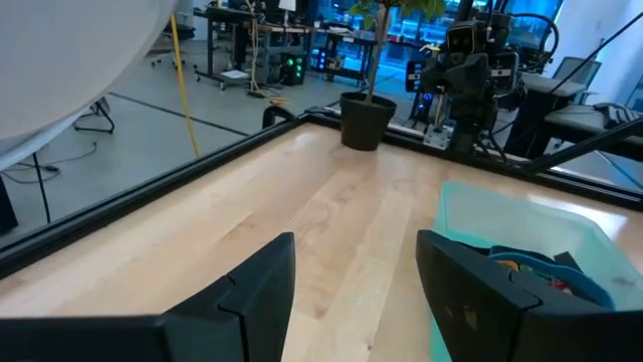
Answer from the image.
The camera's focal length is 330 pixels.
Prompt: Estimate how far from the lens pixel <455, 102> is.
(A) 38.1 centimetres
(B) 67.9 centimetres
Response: B

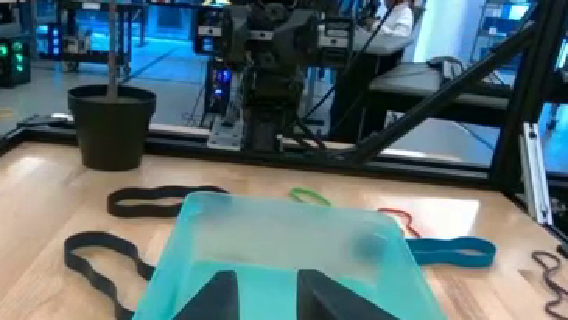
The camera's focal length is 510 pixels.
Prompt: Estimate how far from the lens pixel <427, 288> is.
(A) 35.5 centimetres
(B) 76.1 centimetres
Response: A

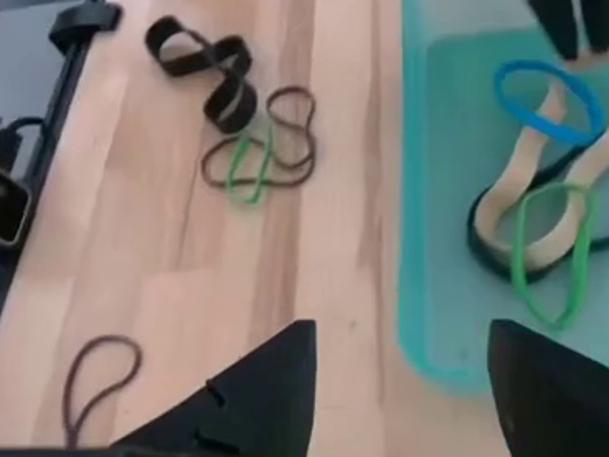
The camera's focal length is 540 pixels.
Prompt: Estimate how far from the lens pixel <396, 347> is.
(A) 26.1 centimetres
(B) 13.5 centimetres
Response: A

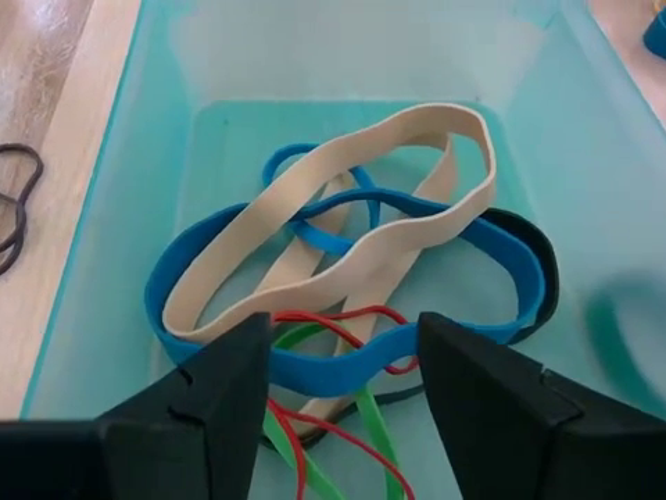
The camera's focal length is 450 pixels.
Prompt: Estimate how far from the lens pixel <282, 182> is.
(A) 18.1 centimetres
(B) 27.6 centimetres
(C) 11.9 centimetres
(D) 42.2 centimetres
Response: A

